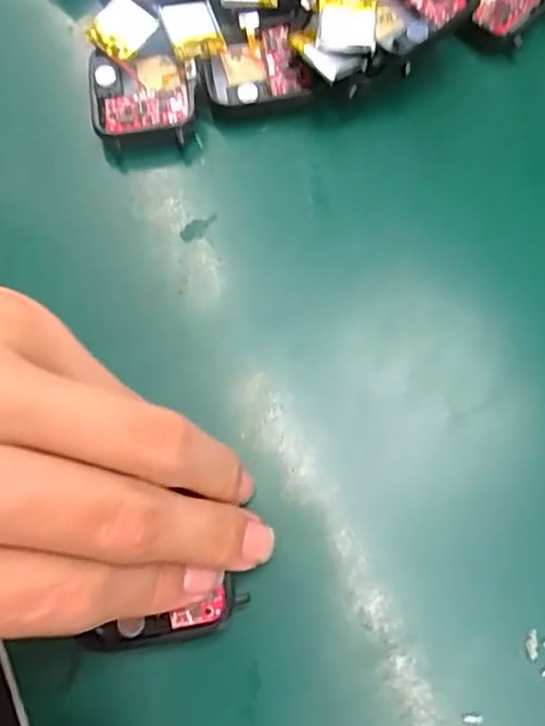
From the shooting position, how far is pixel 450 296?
593 mm

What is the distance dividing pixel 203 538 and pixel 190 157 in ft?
0.444

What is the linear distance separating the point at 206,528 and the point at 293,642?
5.3cm

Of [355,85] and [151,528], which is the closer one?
[151,528]

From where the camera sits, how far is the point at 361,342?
24.63 inches

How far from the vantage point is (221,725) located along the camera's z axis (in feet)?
0.587

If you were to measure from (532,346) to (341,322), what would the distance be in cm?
18.5

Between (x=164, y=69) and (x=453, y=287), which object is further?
(x=453, y=287)

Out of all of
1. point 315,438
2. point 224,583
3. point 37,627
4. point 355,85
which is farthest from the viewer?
point 315,438

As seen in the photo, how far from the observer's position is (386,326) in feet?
2.008

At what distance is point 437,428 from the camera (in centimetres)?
63.6

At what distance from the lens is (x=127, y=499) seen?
5.29 inches

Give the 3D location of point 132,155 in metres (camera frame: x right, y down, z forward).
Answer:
(-0.051, -0.075, 0.221)

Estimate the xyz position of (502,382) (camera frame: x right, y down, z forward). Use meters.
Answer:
(0.226, 0.018, 0.613)

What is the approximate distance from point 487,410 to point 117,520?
544mm

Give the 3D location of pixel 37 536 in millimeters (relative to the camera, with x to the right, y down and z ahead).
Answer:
(-45, 33, 125)

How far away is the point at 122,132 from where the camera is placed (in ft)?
0.706

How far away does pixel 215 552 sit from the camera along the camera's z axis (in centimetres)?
15.9

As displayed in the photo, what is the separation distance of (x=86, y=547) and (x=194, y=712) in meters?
0.077

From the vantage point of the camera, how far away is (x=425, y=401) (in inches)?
25.01

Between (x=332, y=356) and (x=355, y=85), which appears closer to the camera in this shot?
(x=355, y=85)

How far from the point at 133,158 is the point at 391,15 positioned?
0.347 feet

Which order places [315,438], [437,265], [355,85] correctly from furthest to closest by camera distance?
[315,438], [437,265], [355,85]
